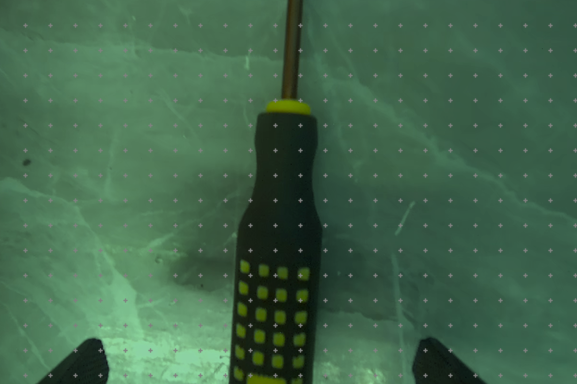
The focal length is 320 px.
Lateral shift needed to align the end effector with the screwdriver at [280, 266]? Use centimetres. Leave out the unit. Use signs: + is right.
0.4
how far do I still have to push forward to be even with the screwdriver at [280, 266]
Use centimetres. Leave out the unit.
0.7
